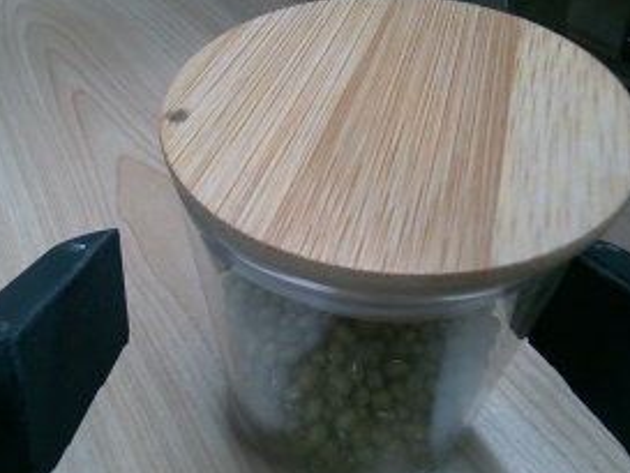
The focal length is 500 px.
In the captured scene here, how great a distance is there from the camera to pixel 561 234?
0.077m

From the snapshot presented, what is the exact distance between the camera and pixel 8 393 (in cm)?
6.1

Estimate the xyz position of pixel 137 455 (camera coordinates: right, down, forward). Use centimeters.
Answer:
(-4.7, 5.8, 13.1)

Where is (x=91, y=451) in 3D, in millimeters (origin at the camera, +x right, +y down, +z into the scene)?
(-60, 57, 132)

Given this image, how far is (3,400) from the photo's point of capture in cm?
6.1

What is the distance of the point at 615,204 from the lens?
0.081 m

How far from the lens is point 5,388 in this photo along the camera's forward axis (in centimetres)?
6.1

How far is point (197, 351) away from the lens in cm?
15.2

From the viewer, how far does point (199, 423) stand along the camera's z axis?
13.8cm

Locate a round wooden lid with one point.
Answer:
(402, 132)

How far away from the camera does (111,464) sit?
0.425 ft
